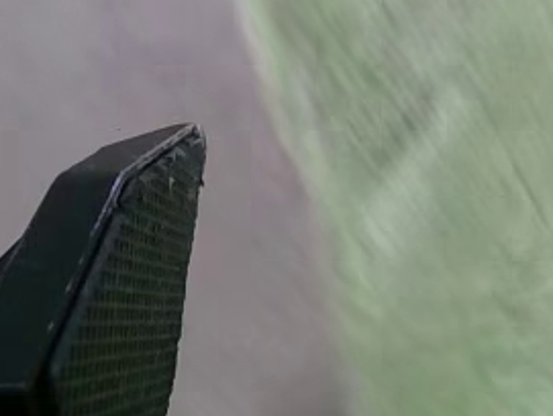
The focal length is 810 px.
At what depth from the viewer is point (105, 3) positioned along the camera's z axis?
173 mm

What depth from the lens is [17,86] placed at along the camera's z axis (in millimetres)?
168

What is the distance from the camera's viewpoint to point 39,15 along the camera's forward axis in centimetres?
17.5

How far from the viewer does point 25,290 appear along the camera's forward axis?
0.069 m

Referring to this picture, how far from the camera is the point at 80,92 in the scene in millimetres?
165

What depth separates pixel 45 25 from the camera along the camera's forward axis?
17.4 centimetres
